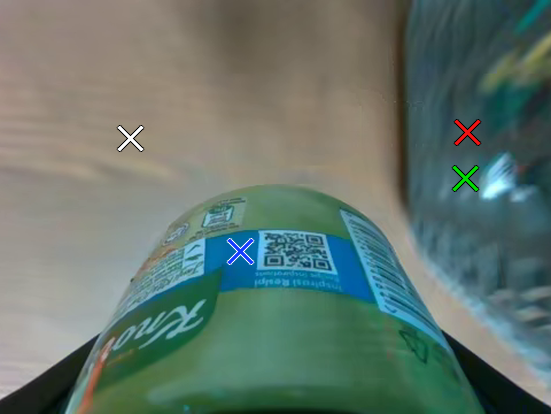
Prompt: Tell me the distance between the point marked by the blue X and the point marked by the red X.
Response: 14.8cm

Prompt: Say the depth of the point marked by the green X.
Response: 18.0cm

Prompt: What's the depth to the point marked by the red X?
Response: 17.6cm

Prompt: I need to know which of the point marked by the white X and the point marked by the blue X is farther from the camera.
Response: The point marked by the white X

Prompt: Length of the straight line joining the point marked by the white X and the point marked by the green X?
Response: 22.1cm

